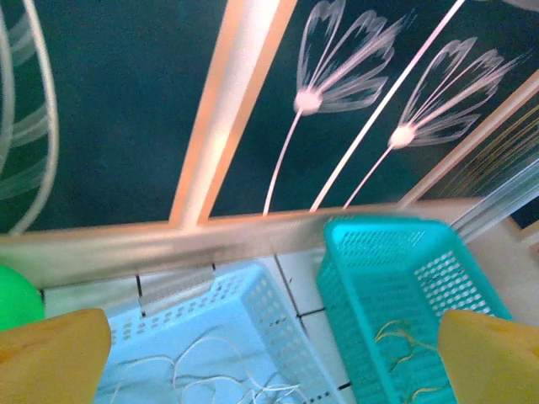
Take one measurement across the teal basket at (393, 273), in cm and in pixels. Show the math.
Physical span ≈ 25.8 cm
Opposite edges: (326, 310), (506, 310)
Apparent span = 506 - 326 = 180 px
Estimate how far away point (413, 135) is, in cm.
37.4
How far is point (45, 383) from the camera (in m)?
0.069
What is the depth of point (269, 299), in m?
0.390
